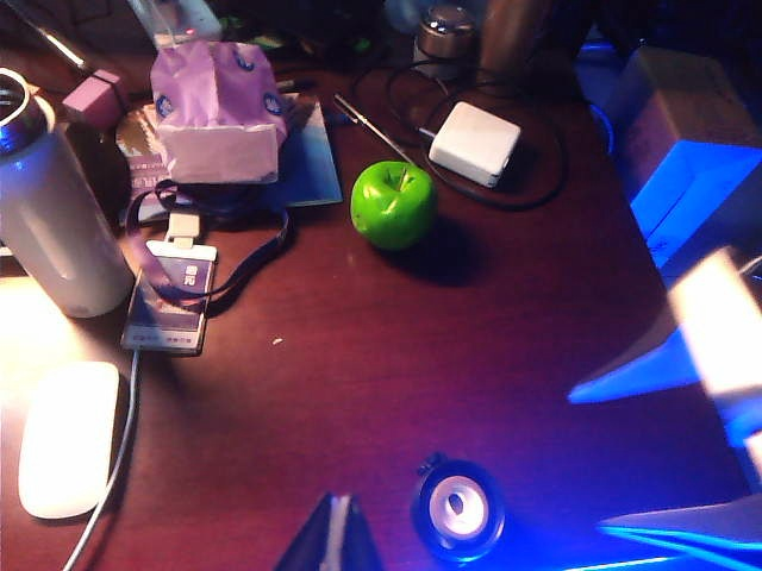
Answer down or up: on screen, which way is the white mouse at pixel (64, 460) from the green apple at pixel (393, 208)? Answer: down
The white mouse at pixel (64, 460): which way does the green apple at pixel (393, 208) have to move to get there, right or left? Answer: left
Does the gripper undershoot the white mouse at pixel (64, 460) with its fingertips when it advances 10 cm in its pointing direction? Answer: yes
